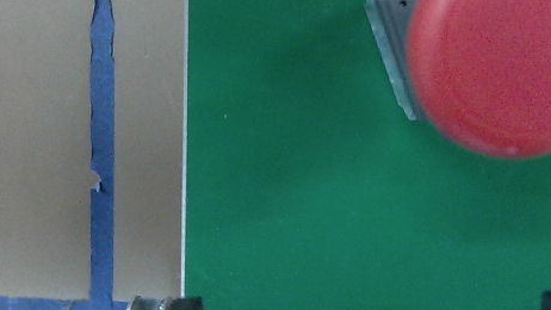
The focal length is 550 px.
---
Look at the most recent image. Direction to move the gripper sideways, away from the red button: left.
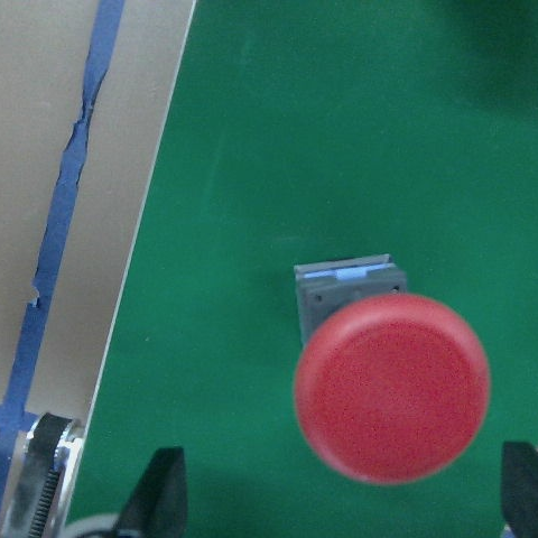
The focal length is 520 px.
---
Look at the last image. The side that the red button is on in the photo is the right.
